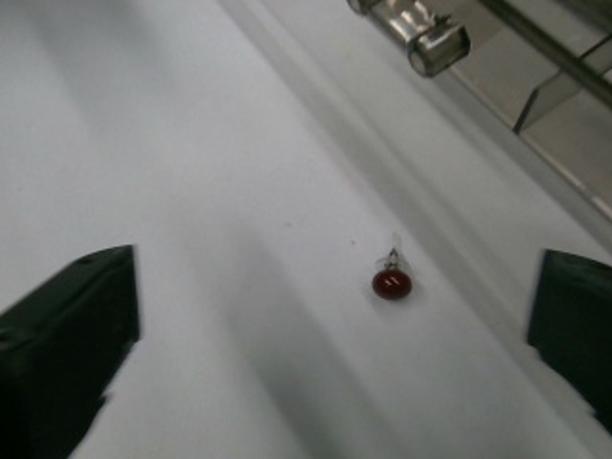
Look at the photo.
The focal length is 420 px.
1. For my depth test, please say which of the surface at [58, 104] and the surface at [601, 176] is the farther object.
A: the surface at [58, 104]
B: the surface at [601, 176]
A
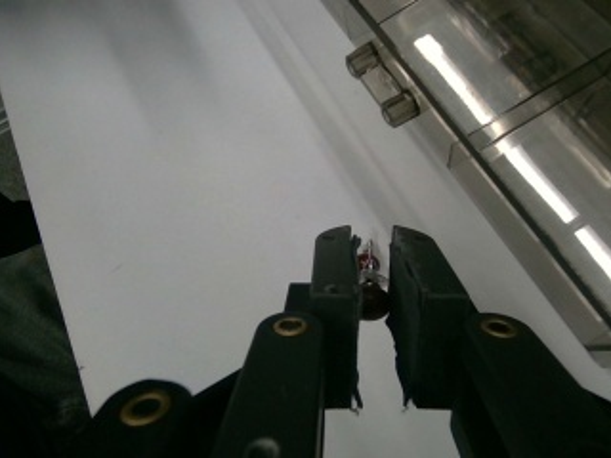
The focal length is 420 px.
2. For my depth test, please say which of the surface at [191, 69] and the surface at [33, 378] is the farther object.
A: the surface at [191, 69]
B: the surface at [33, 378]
B
